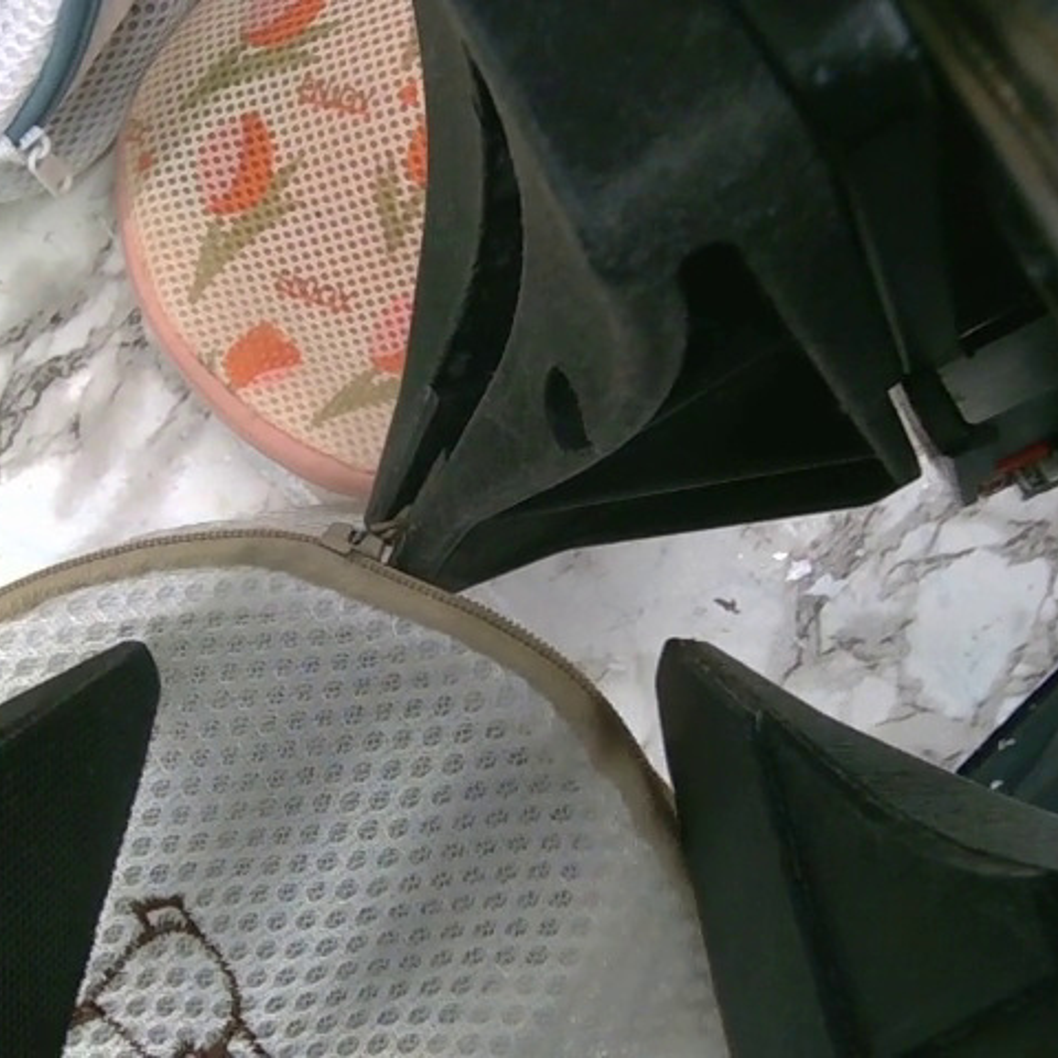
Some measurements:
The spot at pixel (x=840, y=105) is 27cm above the tabletop.
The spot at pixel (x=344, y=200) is 5cm above the tabletop.
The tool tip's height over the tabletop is 16cm.
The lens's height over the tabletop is 31cm.
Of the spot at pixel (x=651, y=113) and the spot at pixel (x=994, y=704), the spot at pixel (x=651, y=113) is higher.
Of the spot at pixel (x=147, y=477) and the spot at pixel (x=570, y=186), the spot at pixel (x=147, y=477) is lower.
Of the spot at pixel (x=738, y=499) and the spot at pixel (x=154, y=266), the spot at pixel (x=738, y=499) is higher.
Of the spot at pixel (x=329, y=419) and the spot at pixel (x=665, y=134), the spot at pixel (x=665, y=134) is higher.
